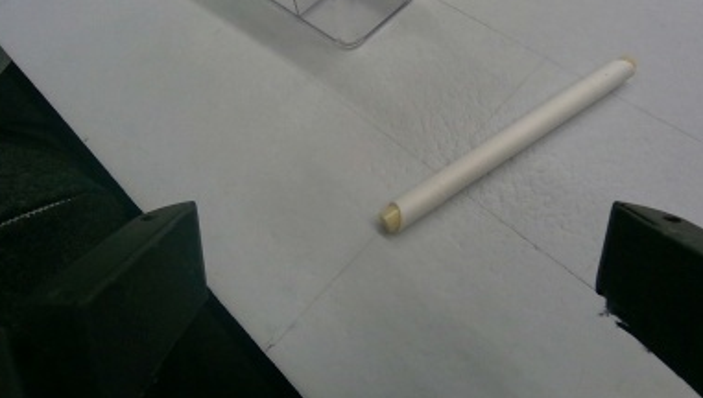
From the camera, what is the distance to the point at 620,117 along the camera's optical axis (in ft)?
0.626

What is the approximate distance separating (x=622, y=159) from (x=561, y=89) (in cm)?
4.6

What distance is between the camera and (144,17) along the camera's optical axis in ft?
0.839

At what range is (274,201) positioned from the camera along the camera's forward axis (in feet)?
0.633

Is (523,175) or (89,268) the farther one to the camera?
(523,175)

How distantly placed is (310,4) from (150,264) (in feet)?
0.715

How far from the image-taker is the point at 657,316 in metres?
0.075

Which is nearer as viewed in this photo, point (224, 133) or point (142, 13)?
point (224, 133)

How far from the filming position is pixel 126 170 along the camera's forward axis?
21.0cm

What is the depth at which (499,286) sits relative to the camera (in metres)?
0.165

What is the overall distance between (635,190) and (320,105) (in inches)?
6.13

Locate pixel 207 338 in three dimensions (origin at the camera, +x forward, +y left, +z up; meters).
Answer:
(0.170, 0.060, -0.058)

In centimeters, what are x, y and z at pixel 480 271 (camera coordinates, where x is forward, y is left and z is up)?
(16.9, -5.5, -3.1)

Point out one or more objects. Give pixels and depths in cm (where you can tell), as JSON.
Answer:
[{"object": "white stick", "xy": [512, 140], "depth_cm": 18.4}, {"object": "clear divided organizer", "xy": [342, 4]}]

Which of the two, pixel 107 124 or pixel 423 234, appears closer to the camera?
pixel 423 234

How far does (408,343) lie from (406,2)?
19.2 cm

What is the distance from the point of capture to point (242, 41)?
0.780ft

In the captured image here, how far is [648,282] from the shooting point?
0.252ft
